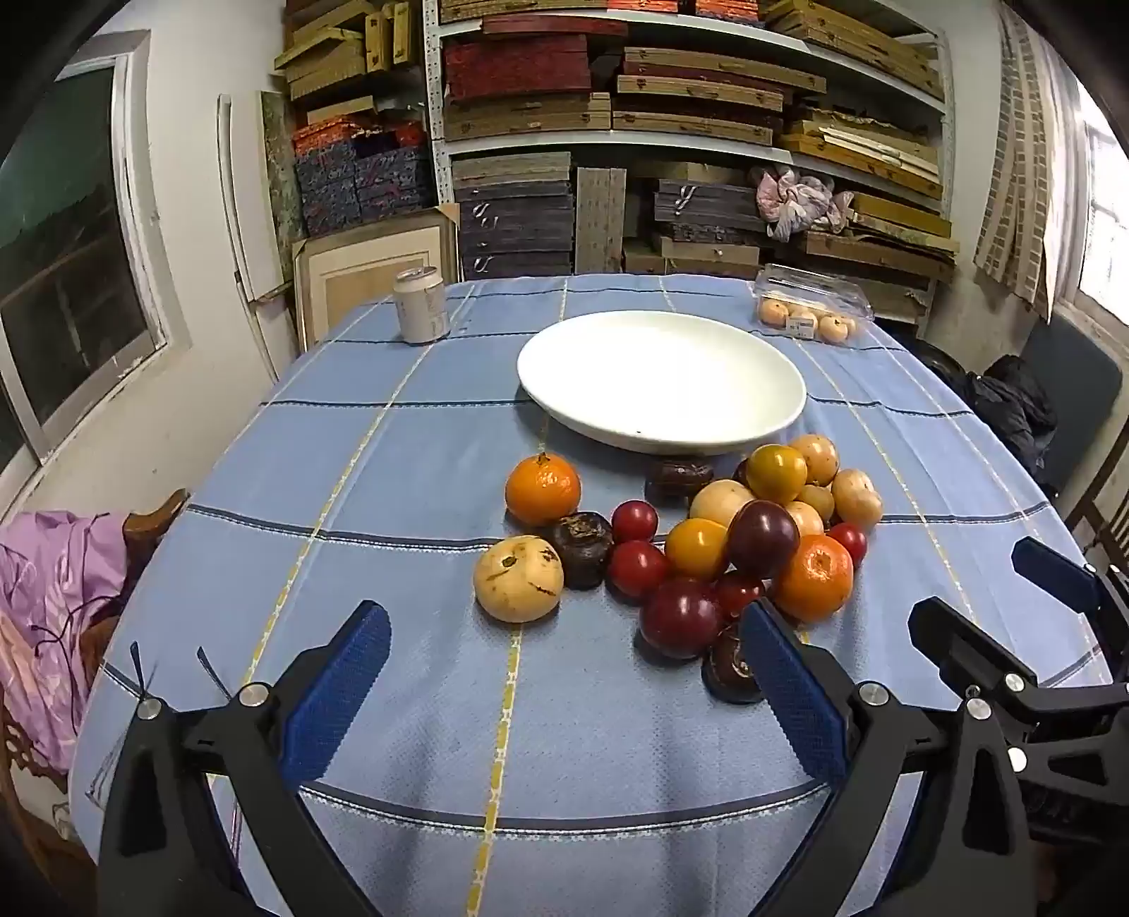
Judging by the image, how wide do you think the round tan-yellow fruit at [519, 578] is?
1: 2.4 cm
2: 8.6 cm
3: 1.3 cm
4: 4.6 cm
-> 4
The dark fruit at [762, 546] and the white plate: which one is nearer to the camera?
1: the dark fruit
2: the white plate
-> 1
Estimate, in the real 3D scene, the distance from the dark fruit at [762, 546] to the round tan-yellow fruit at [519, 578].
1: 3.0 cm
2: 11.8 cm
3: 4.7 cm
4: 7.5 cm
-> 2
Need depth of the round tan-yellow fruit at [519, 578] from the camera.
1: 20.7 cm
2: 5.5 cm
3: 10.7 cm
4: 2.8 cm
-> 1
